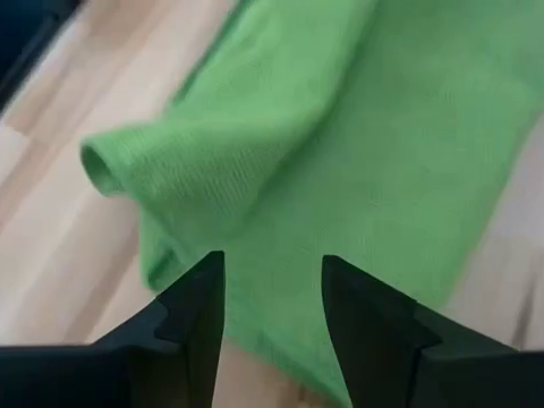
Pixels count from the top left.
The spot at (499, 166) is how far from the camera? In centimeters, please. 15.2 centimetres.
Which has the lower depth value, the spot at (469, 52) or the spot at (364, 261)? The spot at (364, 261).
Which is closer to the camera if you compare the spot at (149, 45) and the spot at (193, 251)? The spot at (193, 251).
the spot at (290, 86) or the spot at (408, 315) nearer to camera The spot at (408, 315).
